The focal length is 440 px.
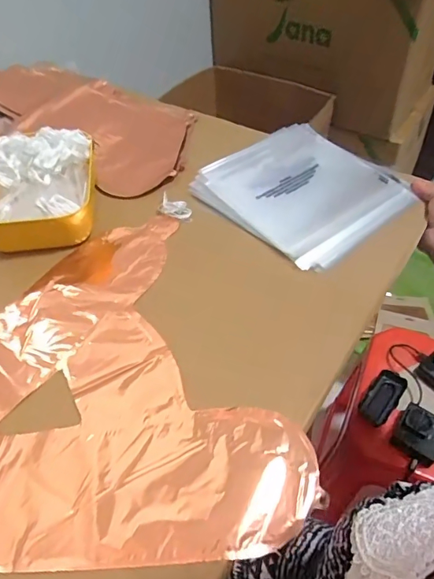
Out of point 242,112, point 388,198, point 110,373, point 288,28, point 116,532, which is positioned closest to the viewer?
point 116,532

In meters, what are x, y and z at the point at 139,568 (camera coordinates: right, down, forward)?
(-0.056, 0.203, 0.330)

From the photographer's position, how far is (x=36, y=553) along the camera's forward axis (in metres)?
0.340

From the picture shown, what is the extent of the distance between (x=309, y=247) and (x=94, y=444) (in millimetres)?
319

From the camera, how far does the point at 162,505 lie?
1.175 ft

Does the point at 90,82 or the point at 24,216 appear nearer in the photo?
the point at 24,216

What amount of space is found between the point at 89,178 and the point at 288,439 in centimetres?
41.6

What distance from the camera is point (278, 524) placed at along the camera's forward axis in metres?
0.347

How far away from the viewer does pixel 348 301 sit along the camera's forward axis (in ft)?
1.758

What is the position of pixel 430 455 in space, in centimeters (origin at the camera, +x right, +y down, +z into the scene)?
(33.3, 25.9, 67.4)

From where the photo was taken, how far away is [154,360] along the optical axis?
0.447 m

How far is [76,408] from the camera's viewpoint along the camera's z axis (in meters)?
0.419

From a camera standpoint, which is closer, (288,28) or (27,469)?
(27,469)

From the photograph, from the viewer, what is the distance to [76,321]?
0.478m

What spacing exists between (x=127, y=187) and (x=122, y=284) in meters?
0.184

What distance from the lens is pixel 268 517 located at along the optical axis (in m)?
0.349

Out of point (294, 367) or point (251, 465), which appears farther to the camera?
point (294, 367)

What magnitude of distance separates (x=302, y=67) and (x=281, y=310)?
1.117m

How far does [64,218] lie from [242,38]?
1097 mm

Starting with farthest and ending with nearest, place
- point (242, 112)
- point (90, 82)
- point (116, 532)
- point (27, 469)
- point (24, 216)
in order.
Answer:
point (242, 112), point (90, 82), point (24, 216), point (27, 469), point (116, 532)

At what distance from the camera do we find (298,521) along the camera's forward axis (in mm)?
350

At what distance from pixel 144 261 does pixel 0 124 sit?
0.378 meters

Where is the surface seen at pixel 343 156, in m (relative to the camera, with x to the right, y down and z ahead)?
(0.187, -0.196, 0.634)
